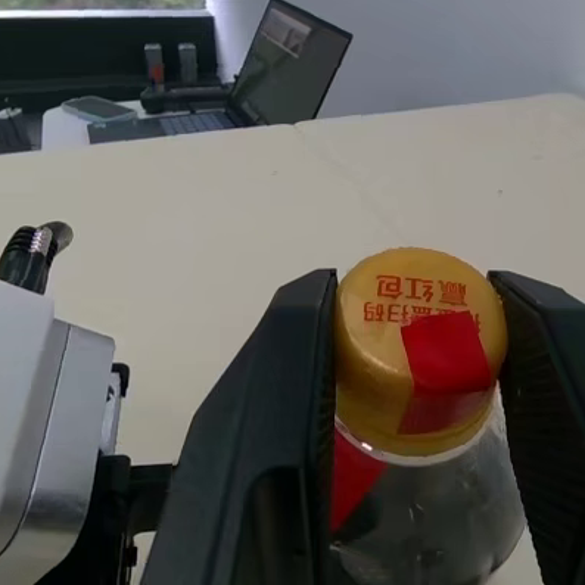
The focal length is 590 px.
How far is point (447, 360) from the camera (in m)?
0.079
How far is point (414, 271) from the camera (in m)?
0.091
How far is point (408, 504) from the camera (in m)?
0.099
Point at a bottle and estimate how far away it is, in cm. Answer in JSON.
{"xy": [428, 513], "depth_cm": 10.1}
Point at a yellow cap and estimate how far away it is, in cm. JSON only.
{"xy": [414, 376], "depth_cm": 7.7}
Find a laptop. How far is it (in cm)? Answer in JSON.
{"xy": [296, 49], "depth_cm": 90.2}
